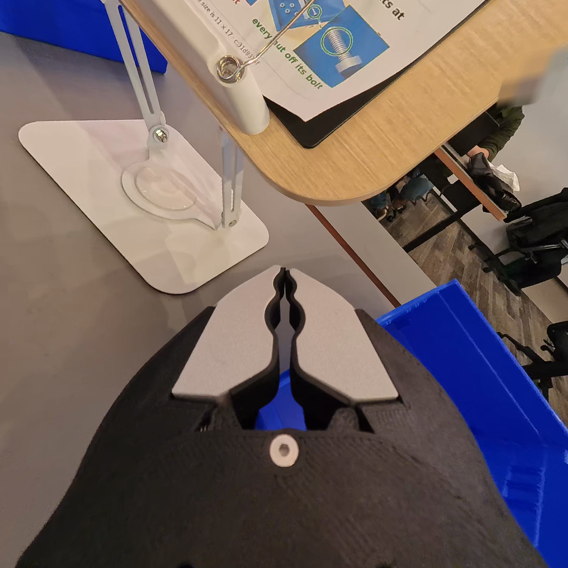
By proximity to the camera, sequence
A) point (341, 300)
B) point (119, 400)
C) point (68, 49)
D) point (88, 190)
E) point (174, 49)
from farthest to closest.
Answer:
point (68, 49), point (88, 190), point (174, 49), point (341, 300), point (119, 400)

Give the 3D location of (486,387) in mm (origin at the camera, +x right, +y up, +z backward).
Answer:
(253, -129, -298)

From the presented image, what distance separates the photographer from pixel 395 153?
0.11 m

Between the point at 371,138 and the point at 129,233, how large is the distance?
0.22m

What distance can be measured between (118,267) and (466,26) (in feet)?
0.90

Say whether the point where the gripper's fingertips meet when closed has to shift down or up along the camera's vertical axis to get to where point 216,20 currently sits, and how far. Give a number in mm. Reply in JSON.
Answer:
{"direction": "up", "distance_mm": 127}

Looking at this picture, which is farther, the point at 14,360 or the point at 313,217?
the point at 313,217

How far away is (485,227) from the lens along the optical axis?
140.42 inches

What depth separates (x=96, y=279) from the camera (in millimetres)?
198

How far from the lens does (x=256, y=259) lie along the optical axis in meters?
0.29

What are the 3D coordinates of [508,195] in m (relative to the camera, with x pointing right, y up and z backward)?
(1.157, 0.455, -1.227)

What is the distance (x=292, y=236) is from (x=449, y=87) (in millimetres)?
250

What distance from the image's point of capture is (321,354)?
0.252 feet

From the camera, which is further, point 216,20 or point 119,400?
point 216,20

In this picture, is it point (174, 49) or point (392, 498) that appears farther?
point (174, 49)

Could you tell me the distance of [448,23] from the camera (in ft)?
0.36

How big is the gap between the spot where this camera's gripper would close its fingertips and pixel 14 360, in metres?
0.18

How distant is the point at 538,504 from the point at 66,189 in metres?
0.51

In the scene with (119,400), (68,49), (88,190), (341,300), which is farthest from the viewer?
(68,49)

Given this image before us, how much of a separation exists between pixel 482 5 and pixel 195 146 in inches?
12.74

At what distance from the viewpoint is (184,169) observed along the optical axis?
299mm

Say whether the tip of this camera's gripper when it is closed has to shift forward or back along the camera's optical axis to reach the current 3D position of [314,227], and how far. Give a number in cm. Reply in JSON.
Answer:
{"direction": "forward", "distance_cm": 24.3}

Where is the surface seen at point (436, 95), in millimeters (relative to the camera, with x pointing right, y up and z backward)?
(71, 88, -111)

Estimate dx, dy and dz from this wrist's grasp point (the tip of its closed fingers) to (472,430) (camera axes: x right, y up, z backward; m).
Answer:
(0.251, -0.203, -0.172)

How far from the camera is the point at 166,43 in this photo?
125 mm

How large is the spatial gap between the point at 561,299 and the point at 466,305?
17.085ft

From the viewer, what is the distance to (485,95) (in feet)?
0.36
